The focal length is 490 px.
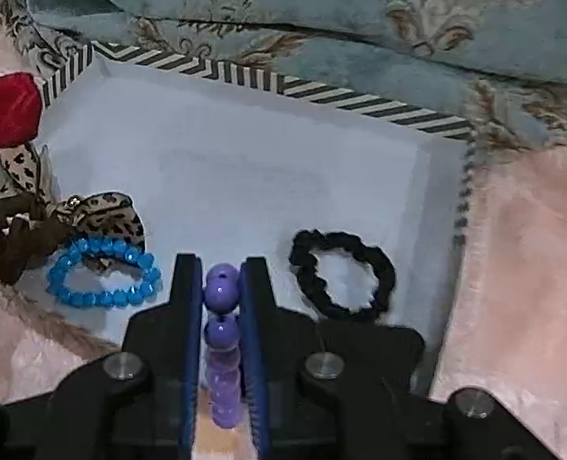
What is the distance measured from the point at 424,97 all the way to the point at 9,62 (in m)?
0.412

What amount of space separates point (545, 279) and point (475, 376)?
85 mm

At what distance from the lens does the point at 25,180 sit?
0.987 feet

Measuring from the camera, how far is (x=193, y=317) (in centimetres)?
10.3

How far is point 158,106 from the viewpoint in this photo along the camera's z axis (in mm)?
376

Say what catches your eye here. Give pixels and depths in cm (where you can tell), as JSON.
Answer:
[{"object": "black scrunchie", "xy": [342, 274], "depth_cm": 29.7}, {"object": "leopard-print bow", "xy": [107, 214], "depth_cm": 27.6}, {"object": "purple bead bracelet", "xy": [220, 294]}, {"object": "box", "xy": [275, 79], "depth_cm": 35.2}, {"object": "blue bead bracelet", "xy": [103, 274]}]

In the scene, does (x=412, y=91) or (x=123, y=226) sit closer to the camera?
(x=123, y=226)

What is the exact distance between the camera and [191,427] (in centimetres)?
7.9

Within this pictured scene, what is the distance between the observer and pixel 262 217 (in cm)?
32.0

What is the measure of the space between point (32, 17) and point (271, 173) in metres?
0.324

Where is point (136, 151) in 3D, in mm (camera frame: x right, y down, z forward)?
(-110, -58, 350)

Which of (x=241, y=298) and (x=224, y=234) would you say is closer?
(x=241, y=298)

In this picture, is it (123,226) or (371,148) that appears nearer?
(123,226)

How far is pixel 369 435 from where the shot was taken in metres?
0.069

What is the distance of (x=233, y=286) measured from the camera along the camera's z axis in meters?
0.127

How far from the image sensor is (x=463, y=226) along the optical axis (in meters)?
0.284

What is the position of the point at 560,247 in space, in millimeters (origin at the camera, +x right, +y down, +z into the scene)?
(194, 20, 303)
